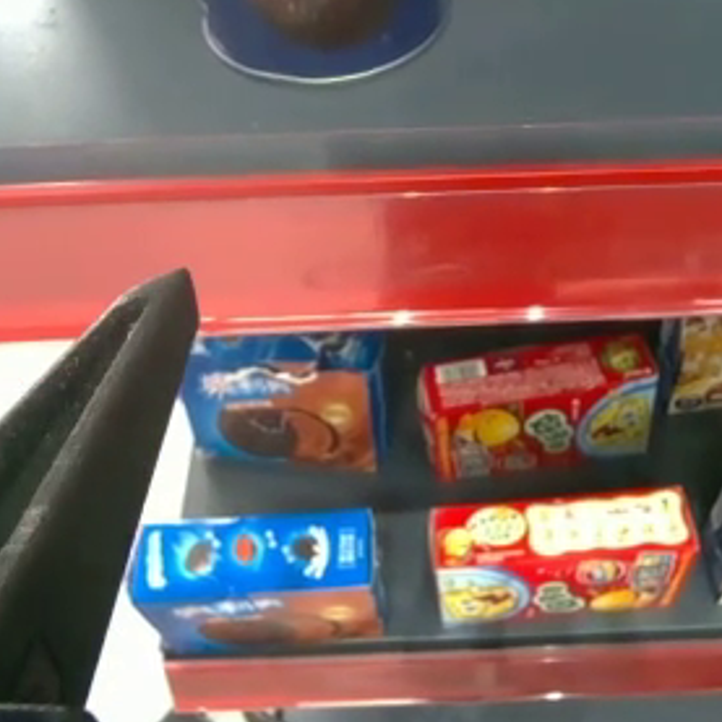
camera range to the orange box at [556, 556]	485 mm.
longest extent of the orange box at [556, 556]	150 mm.
